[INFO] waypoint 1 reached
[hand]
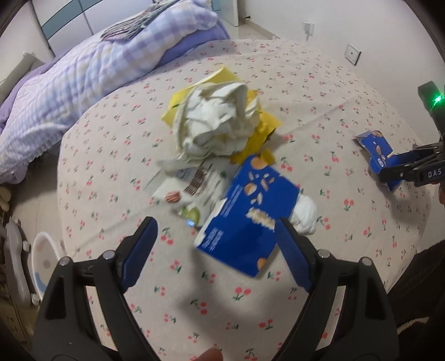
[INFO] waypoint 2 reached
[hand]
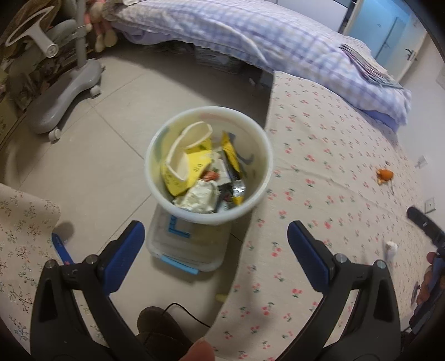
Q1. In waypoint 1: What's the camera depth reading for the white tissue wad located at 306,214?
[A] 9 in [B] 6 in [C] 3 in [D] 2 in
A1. B

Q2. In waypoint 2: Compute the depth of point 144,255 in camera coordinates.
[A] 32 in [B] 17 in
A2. B

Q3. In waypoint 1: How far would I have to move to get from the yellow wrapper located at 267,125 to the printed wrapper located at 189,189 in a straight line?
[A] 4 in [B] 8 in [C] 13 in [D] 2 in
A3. A

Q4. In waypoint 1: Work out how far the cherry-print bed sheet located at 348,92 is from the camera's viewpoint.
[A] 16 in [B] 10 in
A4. B

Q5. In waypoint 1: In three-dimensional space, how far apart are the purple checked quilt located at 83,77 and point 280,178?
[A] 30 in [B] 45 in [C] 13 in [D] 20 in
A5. D

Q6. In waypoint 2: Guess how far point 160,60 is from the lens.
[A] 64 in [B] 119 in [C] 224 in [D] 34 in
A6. D

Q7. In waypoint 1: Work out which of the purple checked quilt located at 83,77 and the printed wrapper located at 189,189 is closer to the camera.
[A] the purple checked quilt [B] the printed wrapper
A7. B

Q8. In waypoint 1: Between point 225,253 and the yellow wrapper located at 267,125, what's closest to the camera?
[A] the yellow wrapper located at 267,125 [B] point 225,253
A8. B

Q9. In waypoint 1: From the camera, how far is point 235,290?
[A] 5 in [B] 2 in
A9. A

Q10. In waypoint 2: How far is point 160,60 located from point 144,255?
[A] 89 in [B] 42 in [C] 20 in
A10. B

